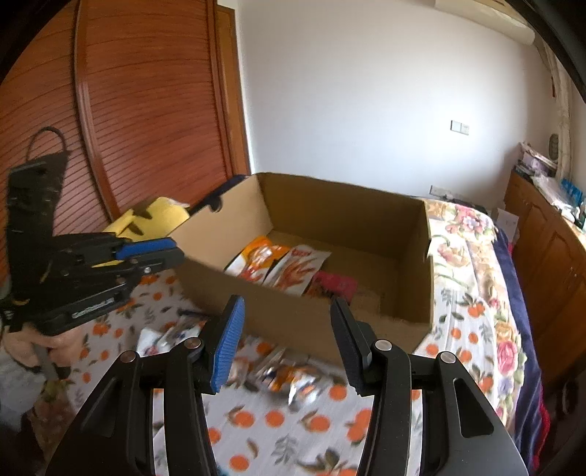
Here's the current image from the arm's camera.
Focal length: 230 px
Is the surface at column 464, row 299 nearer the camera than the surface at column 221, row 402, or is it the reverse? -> the surface at column 221, row 402
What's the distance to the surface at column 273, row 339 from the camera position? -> ~26.0 cm
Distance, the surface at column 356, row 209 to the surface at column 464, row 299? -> ~24.9 cm
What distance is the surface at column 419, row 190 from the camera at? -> ~170.4 cm
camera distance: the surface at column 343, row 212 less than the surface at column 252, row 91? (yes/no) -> yes
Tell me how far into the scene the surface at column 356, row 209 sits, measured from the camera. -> ~36.1 cm
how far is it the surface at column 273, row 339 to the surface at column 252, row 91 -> ~223.0 cm
